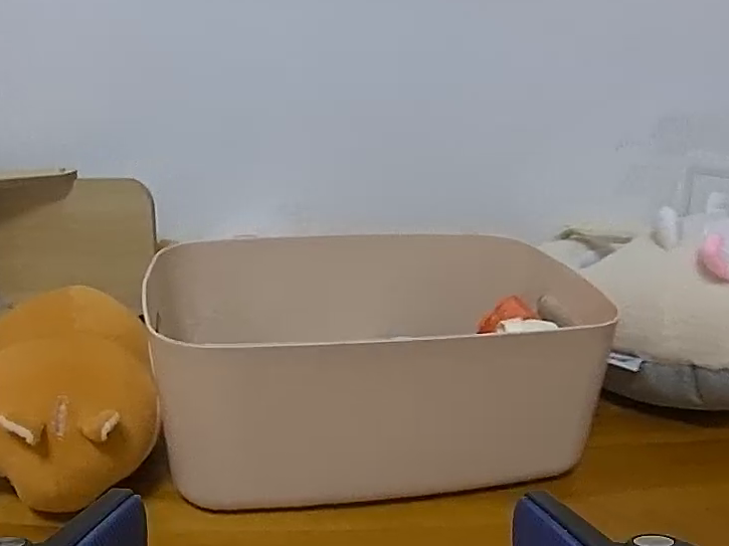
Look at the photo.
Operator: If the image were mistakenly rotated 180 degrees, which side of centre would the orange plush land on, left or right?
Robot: right
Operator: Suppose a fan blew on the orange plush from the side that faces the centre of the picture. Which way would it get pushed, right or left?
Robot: left
